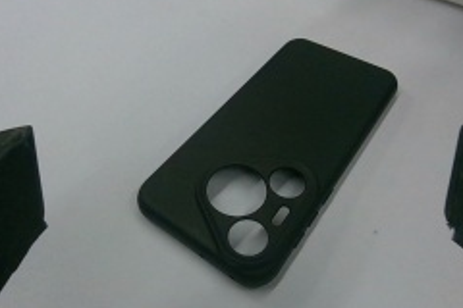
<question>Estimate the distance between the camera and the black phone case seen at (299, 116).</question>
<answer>244 mm</answer>
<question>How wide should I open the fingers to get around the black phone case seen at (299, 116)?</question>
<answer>77 mm</answer>
